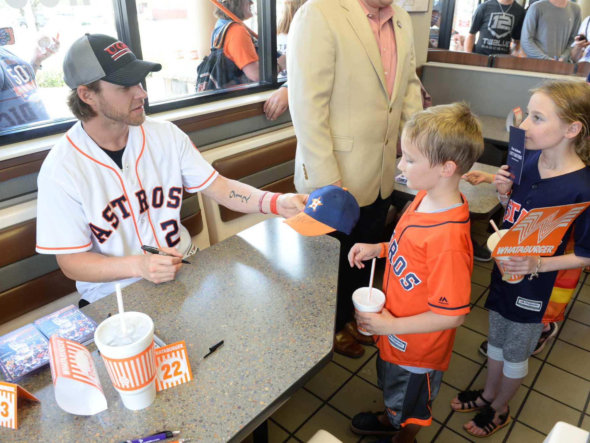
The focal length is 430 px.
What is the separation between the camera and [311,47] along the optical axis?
178 cm

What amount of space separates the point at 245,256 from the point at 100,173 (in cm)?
60

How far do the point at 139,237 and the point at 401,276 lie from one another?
1.00m

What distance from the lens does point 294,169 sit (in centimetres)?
279

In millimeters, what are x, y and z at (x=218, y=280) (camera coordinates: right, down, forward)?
(-253, 193, 1412)

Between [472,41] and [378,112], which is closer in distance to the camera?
[378,112]

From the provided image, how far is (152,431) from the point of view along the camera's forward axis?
0.92 m

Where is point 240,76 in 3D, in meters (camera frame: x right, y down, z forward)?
(-0.36, -0.96, 2.84)

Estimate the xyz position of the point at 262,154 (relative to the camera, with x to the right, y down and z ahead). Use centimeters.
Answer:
(-19, -39, 248)

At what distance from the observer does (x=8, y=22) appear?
69.5 inches

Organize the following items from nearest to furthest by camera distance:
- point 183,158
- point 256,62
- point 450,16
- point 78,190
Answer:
point 78,190
point 183,158
point 256,62
point 450,16

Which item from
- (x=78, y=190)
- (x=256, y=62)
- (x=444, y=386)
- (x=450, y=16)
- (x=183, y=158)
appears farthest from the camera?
(x=450, y=16)

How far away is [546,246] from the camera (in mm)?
1346

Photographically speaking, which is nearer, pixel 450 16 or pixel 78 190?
pixel 78 190

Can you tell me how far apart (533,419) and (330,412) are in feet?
3.05

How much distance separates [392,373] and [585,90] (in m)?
1.19

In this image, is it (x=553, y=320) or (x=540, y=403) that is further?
(x=540, y=403)

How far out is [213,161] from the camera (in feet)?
7.42

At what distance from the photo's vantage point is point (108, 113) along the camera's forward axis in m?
1.53

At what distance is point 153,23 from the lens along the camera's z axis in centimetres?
231

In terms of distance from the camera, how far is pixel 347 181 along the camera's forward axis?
2.08 meters

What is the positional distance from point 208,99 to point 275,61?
2.19 ft

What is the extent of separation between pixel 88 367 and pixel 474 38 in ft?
17.6
